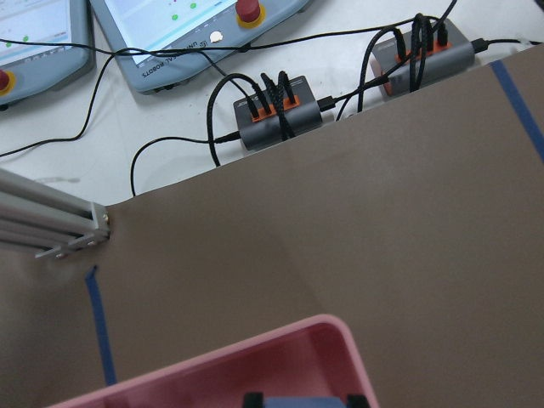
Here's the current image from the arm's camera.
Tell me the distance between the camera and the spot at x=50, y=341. 35.5 centimetres.
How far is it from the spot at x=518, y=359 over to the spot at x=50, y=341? 38.6 centimetres.
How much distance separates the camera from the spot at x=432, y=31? 40.9 centimetres.
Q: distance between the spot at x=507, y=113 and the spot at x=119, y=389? 35.2 centimetres.
